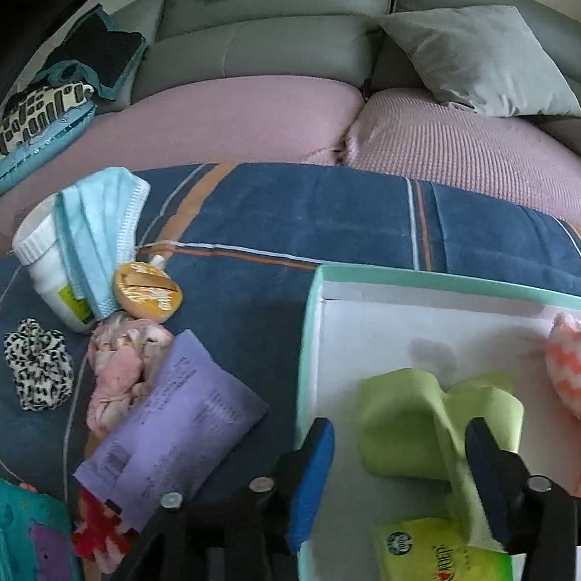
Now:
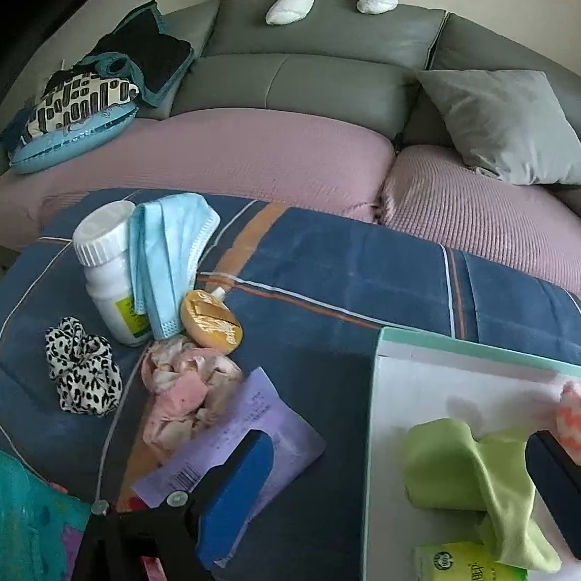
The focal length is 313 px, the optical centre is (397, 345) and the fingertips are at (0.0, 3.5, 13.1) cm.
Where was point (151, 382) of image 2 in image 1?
[94, 365]
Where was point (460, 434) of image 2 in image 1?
[421, 386]
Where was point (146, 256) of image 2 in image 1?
[73, 240]
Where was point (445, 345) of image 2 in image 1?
[404, 279]
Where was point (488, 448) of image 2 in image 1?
[457, 400]
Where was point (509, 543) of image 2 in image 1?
[477, 521]
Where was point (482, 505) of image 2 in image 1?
[445, 473]
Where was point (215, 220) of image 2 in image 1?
[143, 188]
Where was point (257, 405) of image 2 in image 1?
[181, 371]
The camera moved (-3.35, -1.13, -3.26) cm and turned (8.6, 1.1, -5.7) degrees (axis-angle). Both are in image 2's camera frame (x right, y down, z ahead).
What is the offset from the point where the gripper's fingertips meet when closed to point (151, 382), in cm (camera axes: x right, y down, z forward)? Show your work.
Same point in image 1: (94, 365)
Lens distortion: too large to triangulate
Depth: about 15.3 cm
Right of the camera: about -15.7 cm
Down from the camera: about 2.4 cm
Offset = (right, down, depth) - fingertips = (-15.7, 2.4, 15.3) - (0.0, 3.5, 13.1) = (-15.7, -1.1, 2.2) cm
Is that point where the fingertips would close? no
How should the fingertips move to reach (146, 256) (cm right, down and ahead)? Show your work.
Same point in image 1: (73, 240)
Lens distortion: too large to triangulate
Depth: about 13.4 cm
Right of the camera: about -14.7 cm
Down from the camera: about -5.2 cm
Offset = (right, down, depth) - fingertips = (-14.7, -5.2, 13.4) - (0.0, 3.5, 13.1) = (-14.7, -8.7, 0.3) cm
Is that point where the fingertips would close? no
